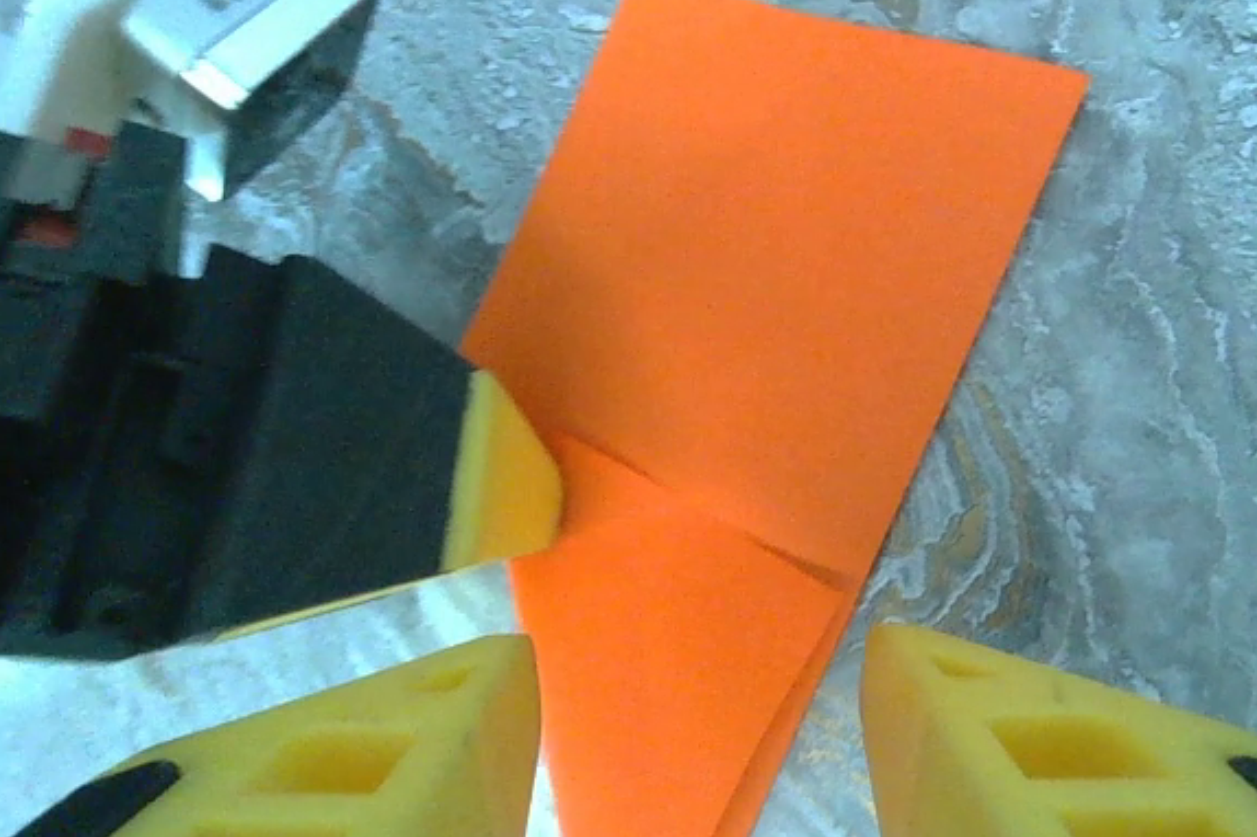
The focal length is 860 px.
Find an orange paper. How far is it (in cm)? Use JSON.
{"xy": [750, 270], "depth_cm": 17.0}
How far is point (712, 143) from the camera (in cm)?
17.8
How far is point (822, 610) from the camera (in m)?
0.15
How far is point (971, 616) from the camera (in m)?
0.14
